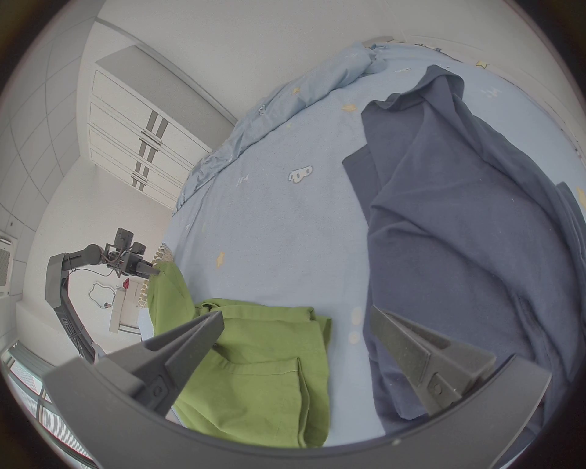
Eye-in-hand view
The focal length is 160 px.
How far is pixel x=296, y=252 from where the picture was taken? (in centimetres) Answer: 20.2cm
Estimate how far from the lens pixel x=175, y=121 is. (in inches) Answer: 35.8in
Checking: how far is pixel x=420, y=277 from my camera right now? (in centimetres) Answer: 9.9cm
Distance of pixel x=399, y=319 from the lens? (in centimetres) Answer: 6.4cm
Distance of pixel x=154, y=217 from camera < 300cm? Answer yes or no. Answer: Yes
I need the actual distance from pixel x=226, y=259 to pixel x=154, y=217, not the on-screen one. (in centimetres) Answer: 267.7cm
